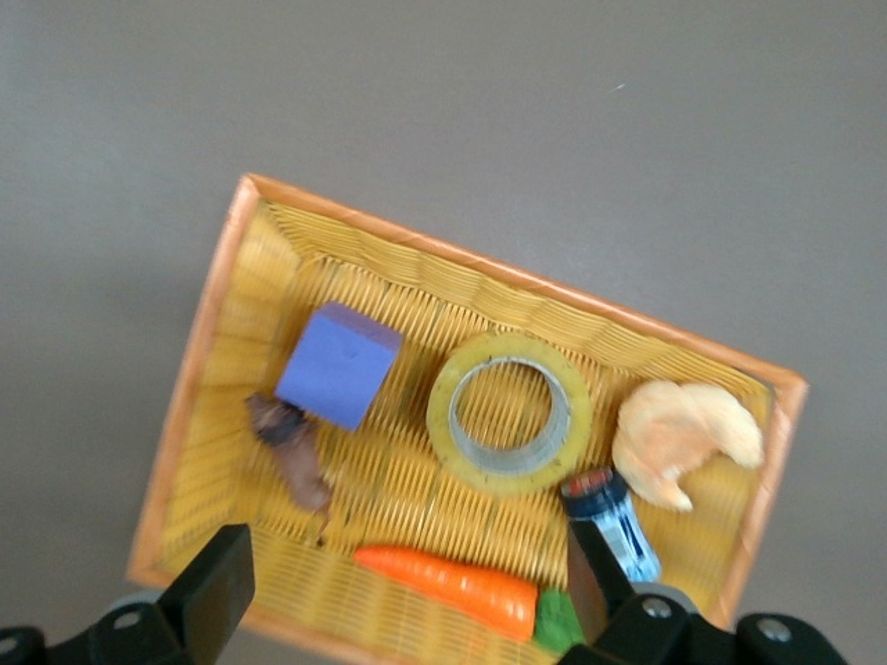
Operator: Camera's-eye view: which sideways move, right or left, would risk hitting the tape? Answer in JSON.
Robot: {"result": "right"}
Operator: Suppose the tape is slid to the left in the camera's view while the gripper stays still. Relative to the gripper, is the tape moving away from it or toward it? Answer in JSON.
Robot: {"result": "toward it"}
